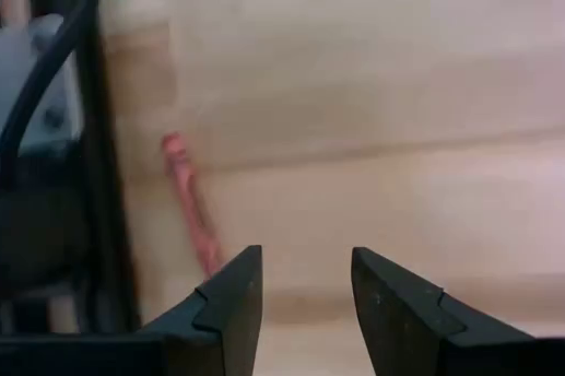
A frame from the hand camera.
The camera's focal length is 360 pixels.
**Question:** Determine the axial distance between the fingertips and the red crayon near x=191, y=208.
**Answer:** Around 54 mm

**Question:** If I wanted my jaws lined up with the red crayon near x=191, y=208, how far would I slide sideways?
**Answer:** Left: 49 mm

